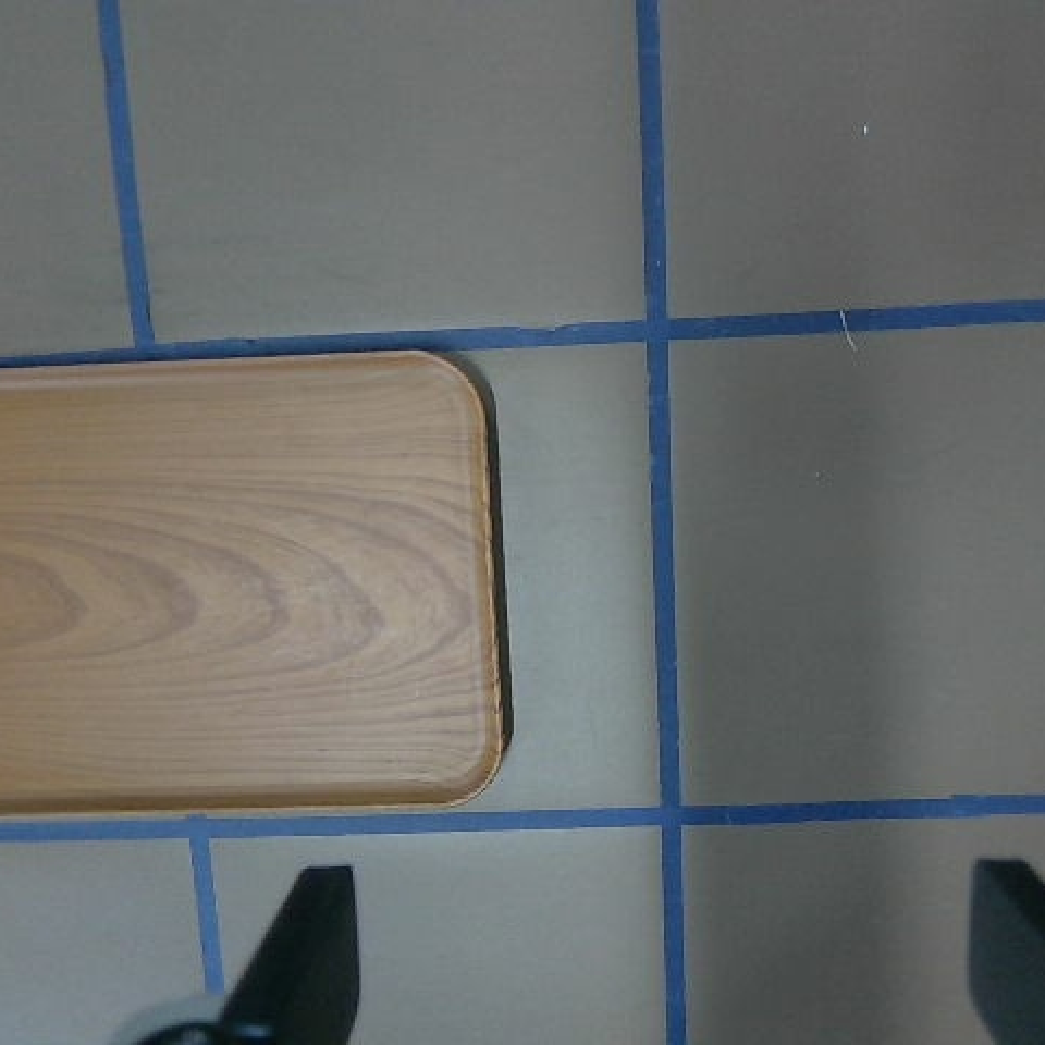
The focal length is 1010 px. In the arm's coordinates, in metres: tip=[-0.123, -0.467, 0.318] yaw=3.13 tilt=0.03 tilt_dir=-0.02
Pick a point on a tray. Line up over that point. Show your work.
Tray: at (181, 578)
Going straight down, the gripper lands at: (630, 567)
Offset right in the picture ≈ -0.221 m
Offset up in the picture ≈ -0.002 m
Picture right, in the arm's axes = (cos(yaw), sin(yaw)) = (cos(3.13), sin(3.13)) = (-1.000, 0.012)
Picture up, in the arm's axes = (-sin(yaw), cos(yaw)) = (-0.012, -1.000)
Move = offset right × picture right + offset up × picture up = -0.221 × (-1.000, 0.012) + (-0.002) × (-0.012, -1.000) = (0.221, -0.001) m
New position = tip + move = (-0.123, -0.467) + (0.221, -0.001) = (0.098, -0.468) m
Distance to move = √(0.221² + (-0.001)²) = 0.221 m
Lined up to begin with (within 0.02 m)? 0.221 ≥ 0.02, so no
